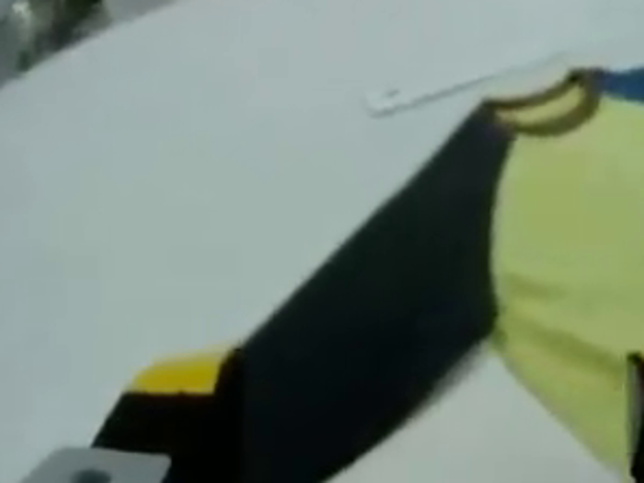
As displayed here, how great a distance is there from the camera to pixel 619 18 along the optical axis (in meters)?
0.470

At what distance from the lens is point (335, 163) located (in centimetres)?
41.6

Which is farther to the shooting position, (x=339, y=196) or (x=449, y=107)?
(x=449, y=107)

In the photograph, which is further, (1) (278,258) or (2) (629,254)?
(1) (278,258)

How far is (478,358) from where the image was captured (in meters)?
0.274

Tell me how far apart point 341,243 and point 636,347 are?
226 millimetres

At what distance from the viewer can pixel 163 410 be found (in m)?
0.090

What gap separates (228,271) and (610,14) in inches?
22.78

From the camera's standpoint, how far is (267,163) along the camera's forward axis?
438 millimetres

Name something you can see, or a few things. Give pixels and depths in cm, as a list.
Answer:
- pale strip [447, 85]: 45.1 cm

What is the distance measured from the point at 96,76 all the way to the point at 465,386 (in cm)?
73.2

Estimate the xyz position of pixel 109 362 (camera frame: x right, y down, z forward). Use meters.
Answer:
(-0.176, 0.102, 0.338)

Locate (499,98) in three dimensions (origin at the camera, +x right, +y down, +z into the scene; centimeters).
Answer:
(17.2, -13.9, 41.0)

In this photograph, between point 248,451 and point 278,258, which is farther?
point 278,258

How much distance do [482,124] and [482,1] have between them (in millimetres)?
297

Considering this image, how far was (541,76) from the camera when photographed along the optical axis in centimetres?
42.5

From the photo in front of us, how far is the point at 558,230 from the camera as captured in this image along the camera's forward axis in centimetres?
30.7

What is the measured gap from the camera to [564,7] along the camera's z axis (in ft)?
1.678
